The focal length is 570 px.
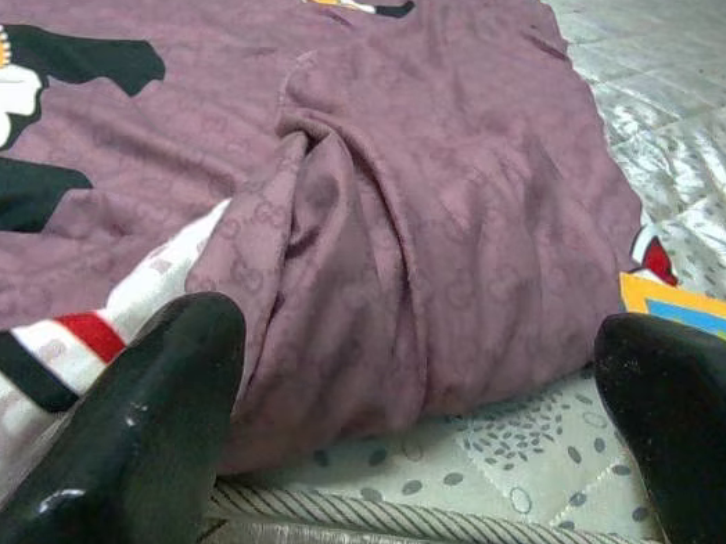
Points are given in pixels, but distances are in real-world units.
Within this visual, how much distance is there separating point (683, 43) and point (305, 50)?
25.99 inches

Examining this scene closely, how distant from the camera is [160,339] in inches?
3.08

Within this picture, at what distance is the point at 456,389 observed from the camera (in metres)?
0.209

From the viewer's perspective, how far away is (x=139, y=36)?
0.440 metres

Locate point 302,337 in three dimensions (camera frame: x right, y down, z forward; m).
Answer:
(-0.017, 0.019, 0.160)

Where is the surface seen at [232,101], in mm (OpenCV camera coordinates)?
(-85, -111, 375)

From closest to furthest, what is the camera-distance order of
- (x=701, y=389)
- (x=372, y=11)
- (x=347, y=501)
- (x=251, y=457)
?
(x=701, y=389)
(x=251, y=457)
(x=347, y=501)
(x=372, y=11)

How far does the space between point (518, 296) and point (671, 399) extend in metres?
0.148

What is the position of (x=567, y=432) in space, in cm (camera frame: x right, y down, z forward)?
(9.2, 7.2, 24.6)

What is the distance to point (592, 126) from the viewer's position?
41.9 centimetres

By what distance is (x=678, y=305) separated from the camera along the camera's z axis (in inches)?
11.92

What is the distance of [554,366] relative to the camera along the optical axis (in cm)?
24.3

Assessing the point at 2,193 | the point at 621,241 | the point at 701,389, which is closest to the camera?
the point at 701,389

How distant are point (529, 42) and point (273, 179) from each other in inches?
21.19

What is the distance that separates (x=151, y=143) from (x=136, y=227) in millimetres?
76

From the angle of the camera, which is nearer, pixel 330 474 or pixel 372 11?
pixel 330 474

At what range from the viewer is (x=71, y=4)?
47.2 cm

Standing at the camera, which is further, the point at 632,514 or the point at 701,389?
the point at 632,514

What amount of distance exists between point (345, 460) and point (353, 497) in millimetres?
15

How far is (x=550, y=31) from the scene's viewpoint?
712 mm

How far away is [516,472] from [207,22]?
0.442m

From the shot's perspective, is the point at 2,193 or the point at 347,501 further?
the point at 2,193

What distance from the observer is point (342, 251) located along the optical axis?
0.171m
